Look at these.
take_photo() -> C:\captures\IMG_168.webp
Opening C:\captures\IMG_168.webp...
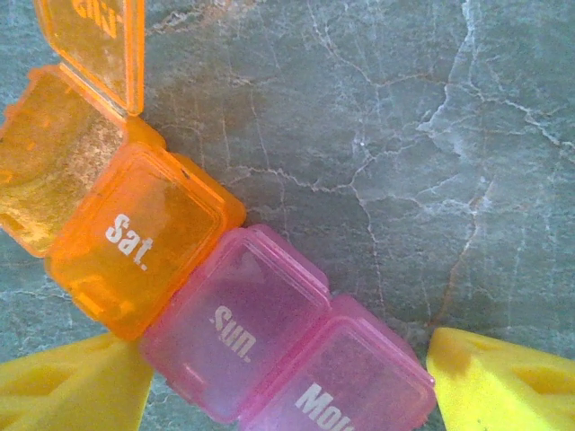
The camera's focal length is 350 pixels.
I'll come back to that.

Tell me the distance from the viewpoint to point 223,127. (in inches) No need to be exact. 4 inches
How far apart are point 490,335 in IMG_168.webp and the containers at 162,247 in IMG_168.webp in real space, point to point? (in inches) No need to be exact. 3 inches
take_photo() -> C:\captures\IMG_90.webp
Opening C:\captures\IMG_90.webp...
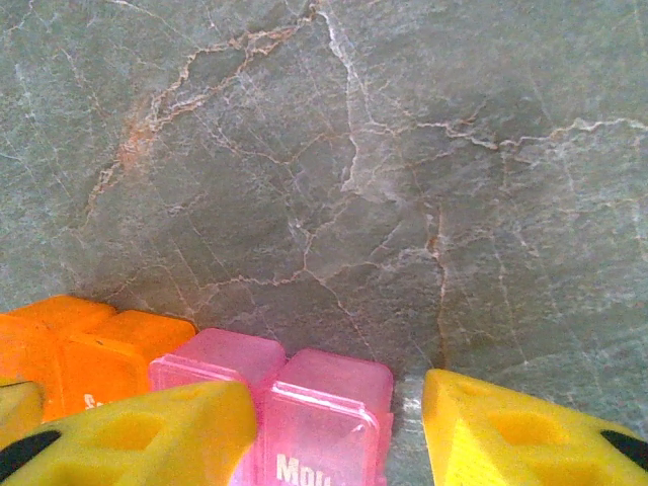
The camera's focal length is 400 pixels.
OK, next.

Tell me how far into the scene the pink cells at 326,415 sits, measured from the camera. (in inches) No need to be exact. 3 inches
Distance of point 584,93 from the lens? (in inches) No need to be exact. 3 inches
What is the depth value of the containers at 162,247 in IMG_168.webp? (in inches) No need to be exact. 3 inches
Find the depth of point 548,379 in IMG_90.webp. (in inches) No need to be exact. 3 inches
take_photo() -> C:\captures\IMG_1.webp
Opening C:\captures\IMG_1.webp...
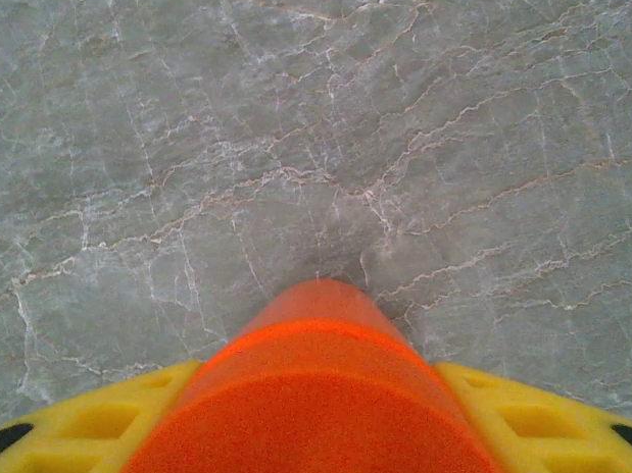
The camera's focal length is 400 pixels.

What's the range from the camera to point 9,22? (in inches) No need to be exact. 7 inches
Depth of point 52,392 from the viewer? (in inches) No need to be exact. 6 inches
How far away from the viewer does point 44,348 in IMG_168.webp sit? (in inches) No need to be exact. 4 inches
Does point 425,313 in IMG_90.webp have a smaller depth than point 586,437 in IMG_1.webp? Nope
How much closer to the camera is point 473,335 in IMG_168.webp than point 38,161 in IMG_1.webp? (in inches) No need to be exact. 3 inches
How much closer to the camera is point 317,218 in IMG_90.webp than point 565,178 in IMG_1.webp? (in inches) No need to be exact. 2 inches
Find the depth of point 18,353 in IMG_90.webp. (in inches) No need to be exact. 4 inches
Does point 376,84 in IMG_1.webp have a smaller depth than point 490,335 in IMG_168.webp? Nope
